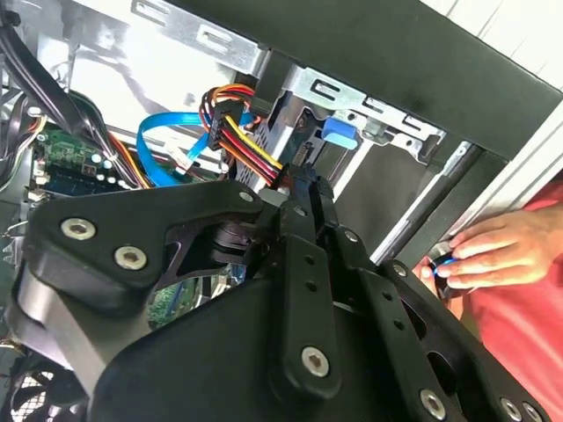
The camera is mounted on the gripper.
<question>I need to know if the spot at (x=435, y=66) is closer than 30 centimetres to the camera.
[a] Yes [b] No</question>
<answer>[a]</answer>
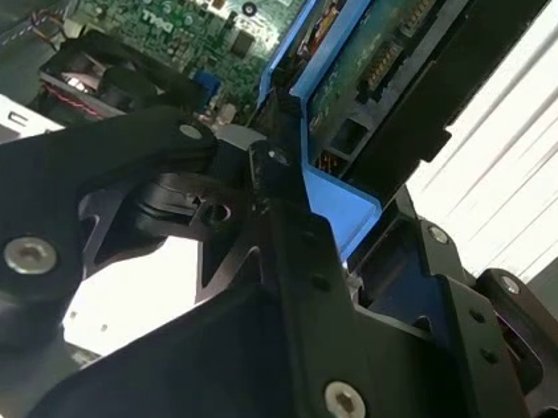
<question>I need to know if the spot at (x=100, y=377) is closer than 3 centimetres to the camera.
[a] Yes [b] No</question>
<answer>[b]</answer>
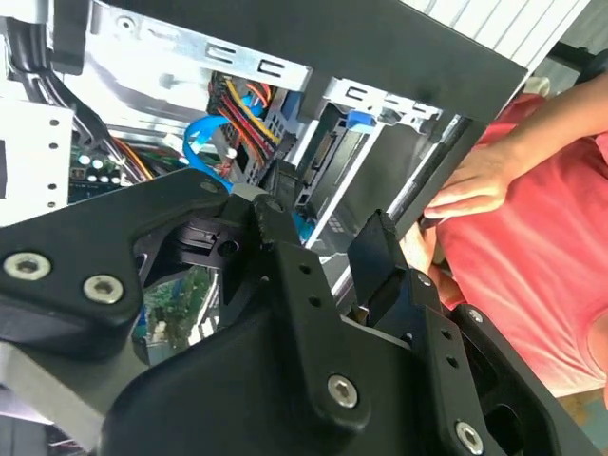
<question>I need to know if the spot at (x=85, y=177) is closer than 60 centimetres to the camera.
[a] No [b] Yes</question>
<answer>[b]</answer>
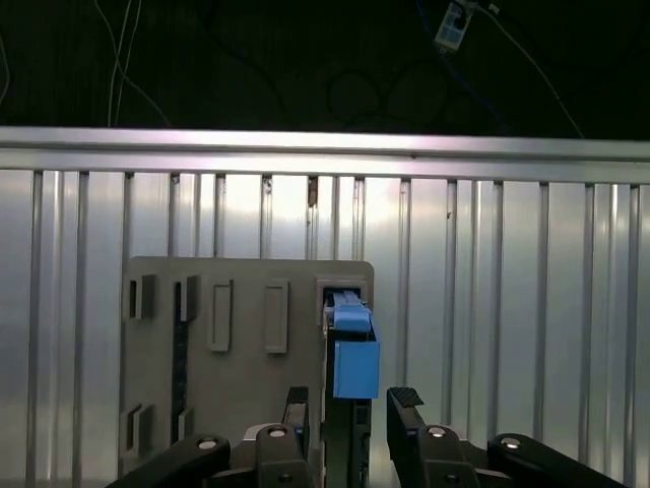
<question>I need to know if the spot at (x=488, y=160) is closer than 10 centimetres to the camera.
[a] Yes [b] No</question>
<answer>[b]</answer>
